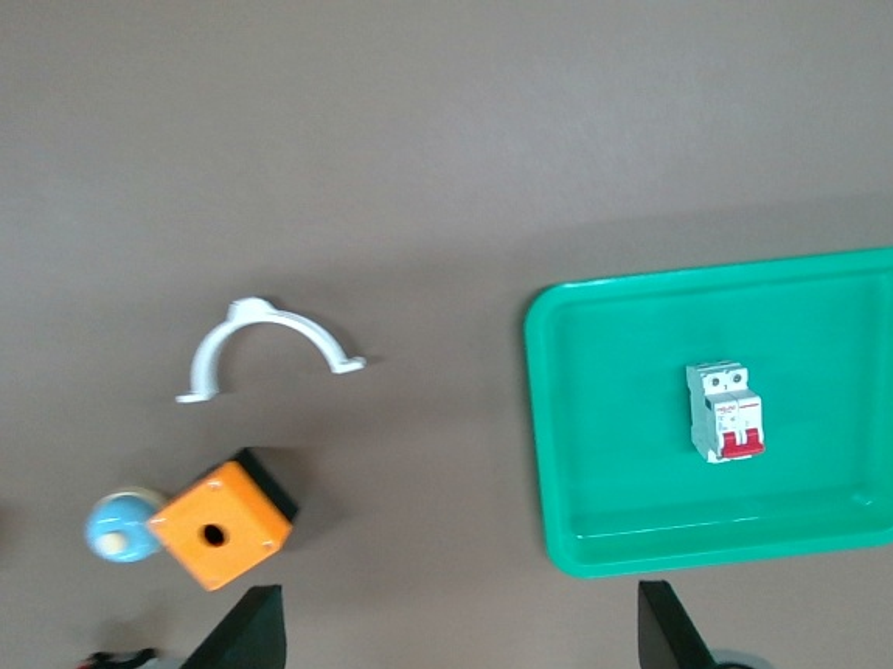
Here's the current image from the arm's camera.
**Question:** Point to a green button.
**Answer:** not in the image

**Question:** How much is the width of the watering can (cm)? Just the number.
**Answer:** watering can not visible

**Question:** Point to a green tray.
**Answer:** (552,466)

